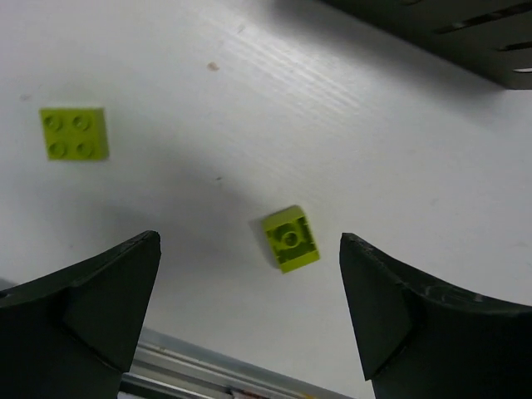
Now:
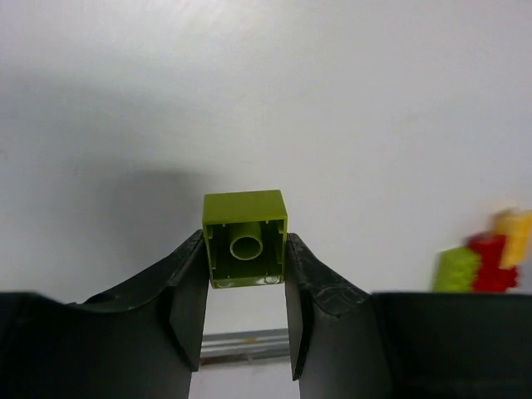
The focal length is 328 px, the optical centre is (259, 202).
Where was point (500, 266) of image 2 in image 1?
out of view
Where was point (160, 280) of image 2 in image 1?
on the gripper
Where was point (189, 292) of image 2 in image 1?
on the gripper
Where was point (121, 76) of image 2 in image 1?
[318, 148]
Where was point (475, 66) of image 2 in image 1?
out of view
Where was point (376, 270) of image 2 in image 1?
hidden
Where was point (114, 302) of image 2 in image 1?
on the gripper
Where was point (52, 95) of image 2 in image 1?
[268, 147]
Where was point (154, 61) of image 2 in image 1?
[344, 144]
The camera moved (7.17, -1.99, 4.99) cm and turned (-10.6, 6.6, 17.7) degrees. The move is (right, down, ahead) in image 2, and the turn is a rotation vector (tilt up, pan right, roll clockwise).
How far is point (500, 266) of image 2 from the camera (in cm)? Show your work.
In image 1: out of view, so can't triangulate
Depth by eye: about 34.9 cm
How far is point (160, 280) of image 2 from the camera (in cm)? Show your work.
In image 1: it moves with the camera, so can't triangulate
Depth by eye: about 8.8 cm
